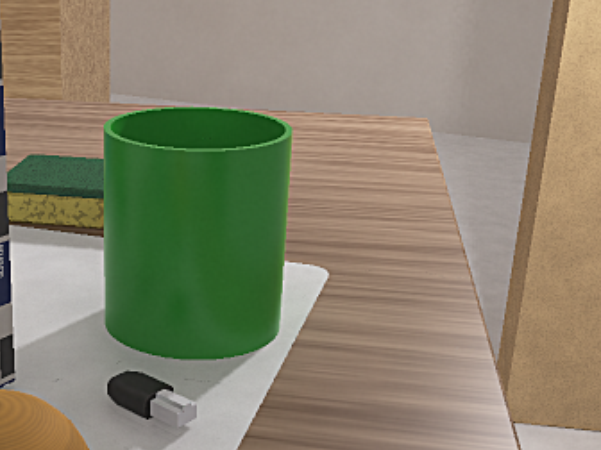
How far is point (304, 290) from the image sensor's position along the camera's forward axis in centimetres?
53.9

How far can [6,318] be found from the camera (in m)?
0.40

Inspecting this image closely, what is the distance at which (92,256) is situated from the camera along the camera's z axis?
56.6cm

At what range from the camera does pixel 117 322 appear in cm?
46.1

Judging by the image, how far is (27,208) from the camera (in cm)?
60.8
